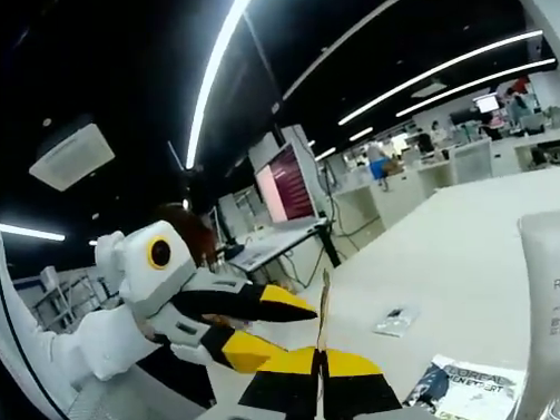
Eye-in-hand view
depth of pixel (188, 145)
Looks like 352.1 centimetres.
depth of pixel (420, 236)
Looks like 53.7 centimetres.
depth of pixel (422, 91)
Looks like 405.3 centimetres.
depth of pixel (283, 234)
Looks like 75.5 centimetres.
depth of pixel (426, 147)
Looks like 424.3 centimetres.
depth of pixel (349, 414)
Looks like 4.6 centimetres.
